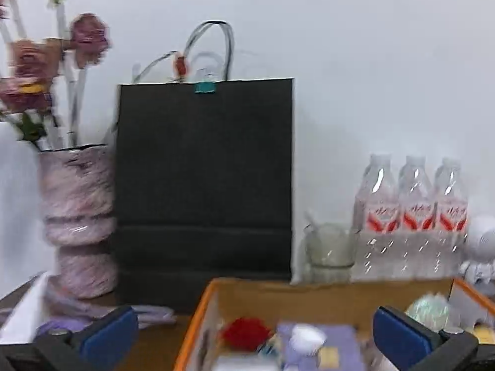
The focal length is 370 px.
Prompt: Is the 49 cm finger gap too small to fit the black paper bag at pixel x=204, y=189?
[1] No
[2] Yes
Response: [1]

Prompt: Should the red tuft go down or up in the frame in order to reach the black paper bag at pixel x=204, y=189?
[1] up
[2] down
Response: [1]

